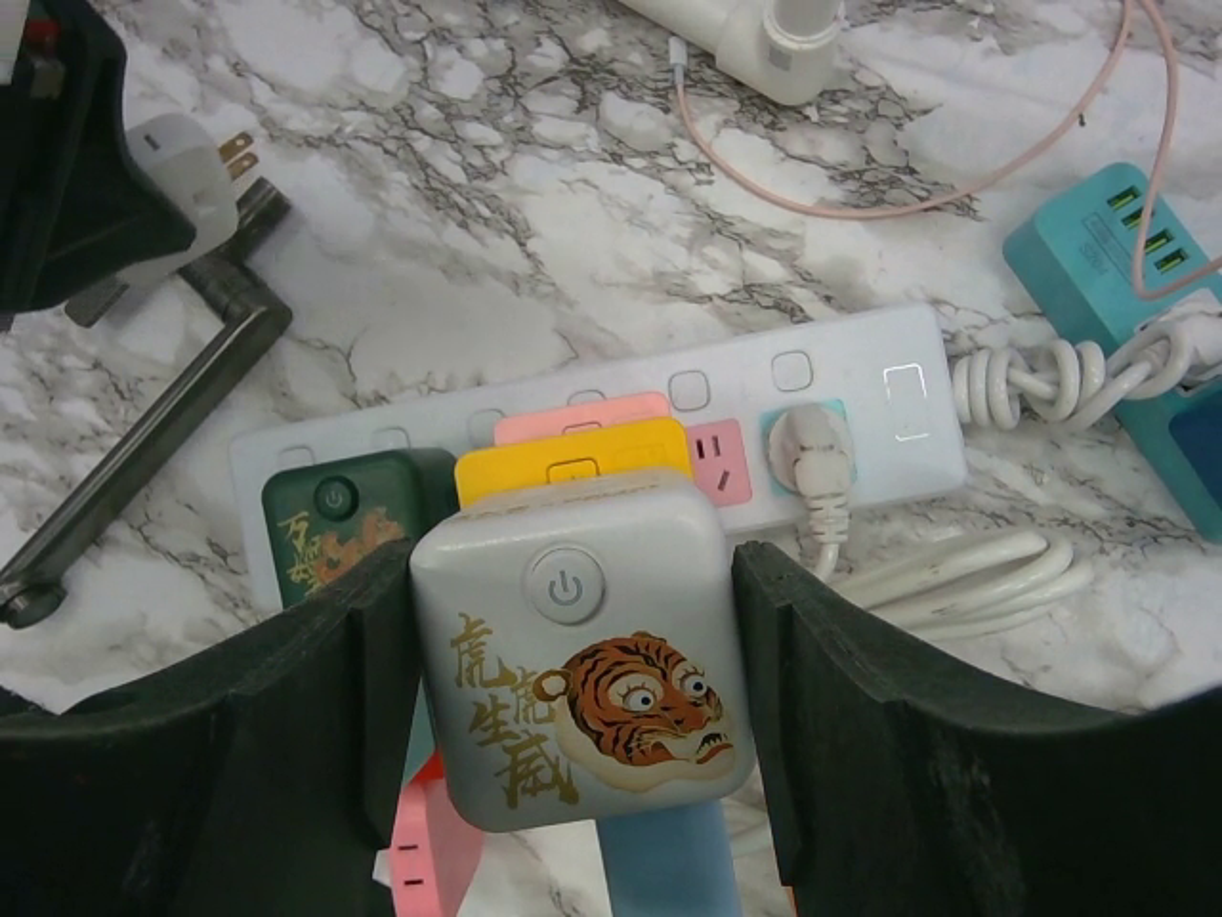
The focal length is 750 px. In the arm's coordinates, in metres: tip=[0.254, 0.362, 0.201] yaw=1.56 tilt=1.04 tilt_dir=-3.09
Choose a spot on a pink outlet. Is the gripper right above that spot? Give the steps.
Pink outlet: at (715, 444)
Where the gripper would land: (585, 561)
Error right in the picture ≈ 0.030 m
Error up in the picture ≈ 0.050 m
Picture right, in the arm's axes = (cos(yaw), sin(yaw)) = (cos(1.56), sin(1.56)) = (0.011, 1.000)
Picture up, in the arm's axes = (-sin(yaw), cos(yaw)) = (-1.000, 0.011)
Move = error right × picture right + error up × picture up = 0.030 × (0.011, 1.000) + 0.050 × (-1.000, 0.011) = (-0.050, 0.031) m
Target = tip + move = (0.254, 0.362) + (-0.050, 0.031) = (0.204, 0.393) m
Length of the move = √((-0.050)² + 0.031²) = 0.059 m
Lined up (within 0.02 m)? 0.059 ≥ 0.02, so no
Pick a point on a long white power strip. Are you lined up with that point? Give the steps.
Long white power strip: at (875, 363)
Where the gripper would land: (585, 561)
Error right in the picture ≈ 0.094 m
Error up in the picture ≈ 0.080 m
Picture right, in the arm's axes = (cos(yaw), sin(yaw)) = (cos(1.56), sin(1.56)) = (0.011, 1.000)
Picture up, in the arm's axes = (-sin(yaw), cos(yaw)) = (-1.000, 0.011)
Move = error right × picture right + error up × picture up = 0.094 × (0.011, 1.000) + 0.080 × (-1.000, 0.011) = (-0.079, 0.095) m
Target = tip + move = (0.254, 0.362) + (-0.079, 0.095) = (0.175, 0.457) m
Length of the move = √((-0.079)² + 0.095²) = 0.124 m
Lined up (within 0.02 m)? 0.124 ≥ 0.02, so no
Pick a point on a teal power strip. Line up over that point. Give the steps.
Teal power strip: at (1072, 253)
Where the gripper would land: (585, 561)
Error right in the picture ≈ 0.177 m
Error up in the picture ≈ 0.126 m
Picture right, in the arm's axes = (cos(yaw), sin(yaw)) = (cos(1.56), sin(1.56)) = (0.011, 1.000)
Picture up, in the arm's axes = (-sin(yaw), cos(yaw)) = (-1.000, 0.011)
Move = error right × picture right + error up × picture up = 0.177 × (0.011, 1.000) + 0.126 × (-1.000, 0.011) = (-0.124, 0.178) m
Target = tip + move = (0.254, 0.362) + (-0.124, 0.178) = (0.130, 0.540) m
Length of the move = √((-0.124)² + 0.178²) = 0.217 m
Lined up to begin with (within 0.02 m)? 0.217 ≥ 0.02, so no
